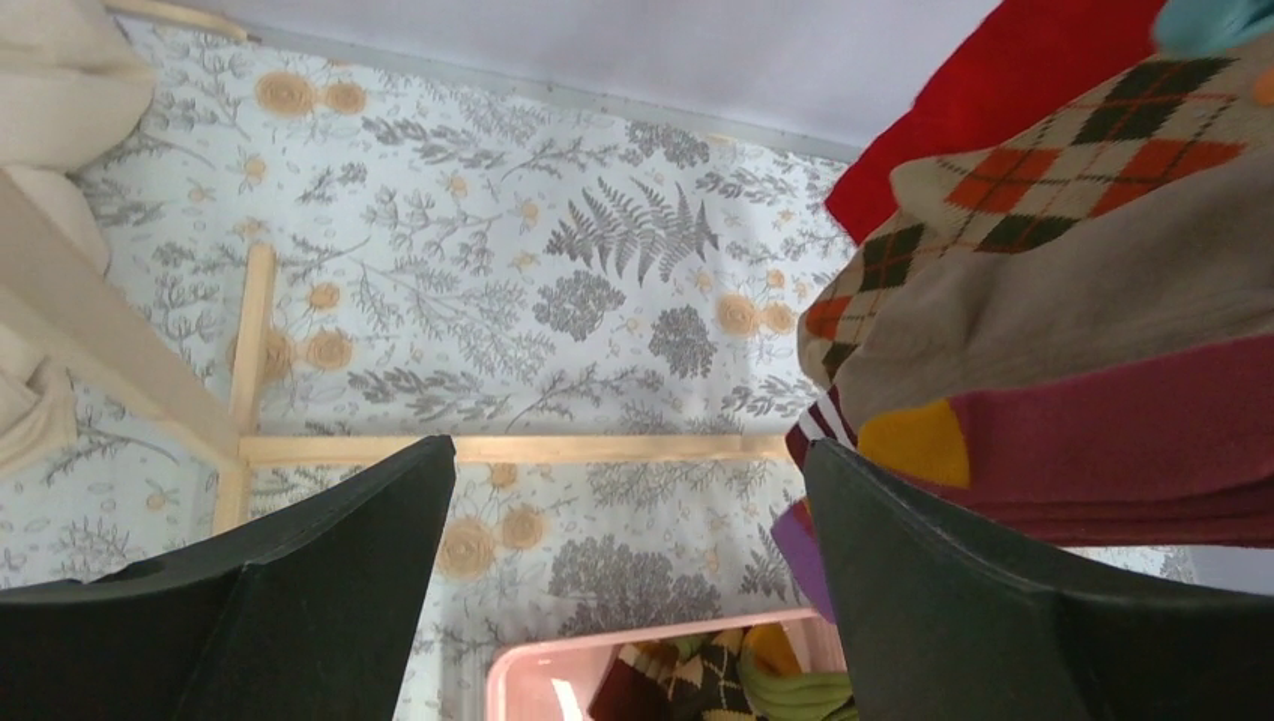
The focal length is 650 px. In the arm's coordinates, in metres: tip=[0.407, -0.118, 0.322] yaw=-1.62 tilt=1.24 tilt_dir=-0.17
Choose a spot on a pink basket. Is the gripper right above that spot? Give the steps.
Pink basket: pixel (546, 675)
Where the gripper would land: (471, 546)
Gap right in the picture ≈ 0.054 m
Gap up in the picture ≈ -0.079 m
Picture right, in the arm's axes = (cos(yaw), sin(yaw)) = (cos(-1.62), sin(-1.62)) = (-0.049, -0.999)
Picture up, in the arm's axes = (-sin(yaw), cos(yaw)) = (0.999, -0.049)
Move = gap right * picture right + gap up * picture up = 0.054 * (-0.049, -0.999) + (-0.079) * (0.999, -0.049) = (-0.082, -0.050) m
Target = tip + move = (0.407, -0.118) + (-0.082, -0.050) = (0.325, -0.168) m
Distance to move = sqrt((-0.082)^2 + (-0.050)^2) = 0.096 m
Lined up (within 0.02 m)? 0.096 >= 0.02, so no
